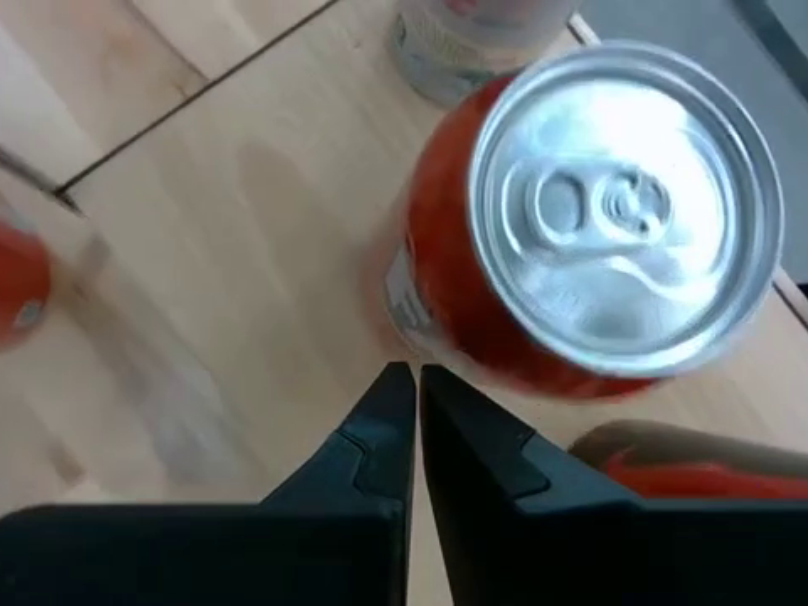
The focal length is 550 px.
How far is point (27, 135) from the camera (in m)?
0.238
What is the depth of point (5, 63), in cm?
23.9
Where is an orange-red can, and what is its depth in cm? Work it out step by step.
Position in the image: (579, 236)
Opposite edges: (567, 397), (624, 41)
Size in the image = √((624 - 567)² + (397 - 41)²) = 361 px
Actual size ≈ 7.6 cm
Depth = focal length × actual size / size in the image = 550 × 7.6 / 361 = 11.6 cm
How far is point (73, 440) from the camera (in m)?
0.229
